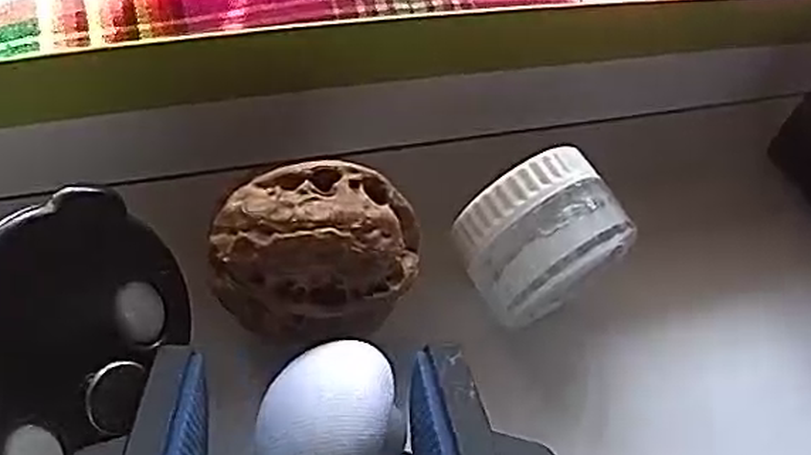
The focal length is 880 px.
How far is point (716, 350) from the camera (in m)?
0.147
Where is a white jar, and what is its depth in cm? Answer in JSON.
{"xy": [543, 230], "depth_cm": 13.1}
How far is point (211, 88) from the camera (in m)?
0.140
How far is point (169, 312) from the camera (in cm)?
12.9
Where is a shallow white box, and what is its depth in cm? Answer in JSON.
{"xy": [729, 63], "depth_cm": 17.0}
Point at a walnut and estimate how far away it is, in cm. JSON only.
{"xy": [315, 253], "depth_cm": 12.4}
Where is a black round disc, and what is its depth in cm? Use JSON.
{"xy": [36, 335], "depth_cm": 10.9}
